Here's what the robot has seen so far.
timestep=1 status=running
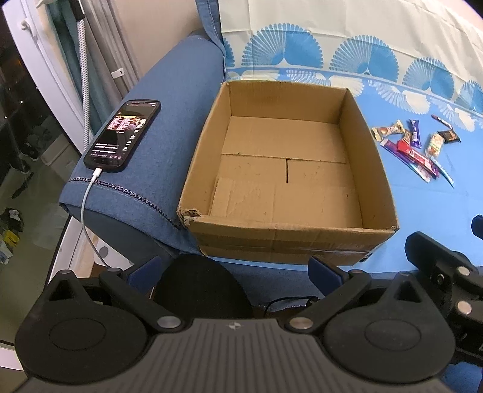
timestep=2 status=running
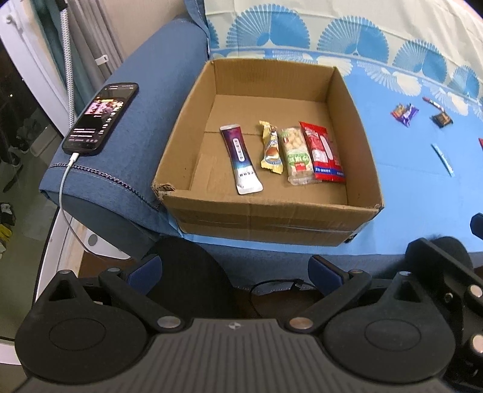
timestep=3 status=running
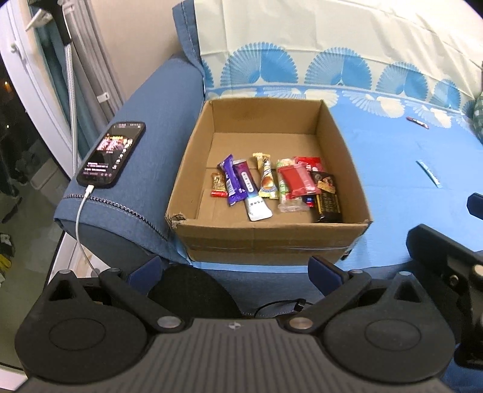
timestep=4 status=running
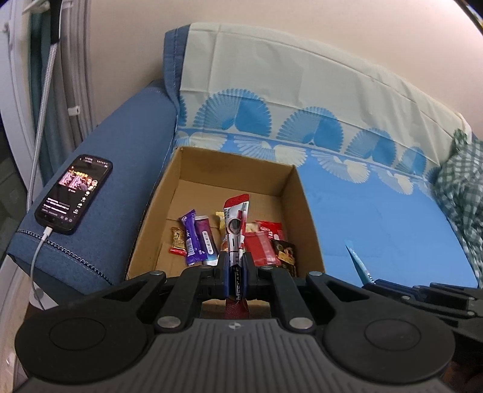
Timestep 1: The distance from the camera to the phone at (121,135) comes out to 30.9 cm.
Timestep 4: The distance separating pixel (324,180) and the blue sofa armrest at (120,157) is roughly 62.8 cm.
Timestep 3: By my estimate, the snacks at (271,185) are 42.6 cm from the camera.
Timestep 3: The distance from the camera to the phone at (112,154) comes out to 33.4 cm.
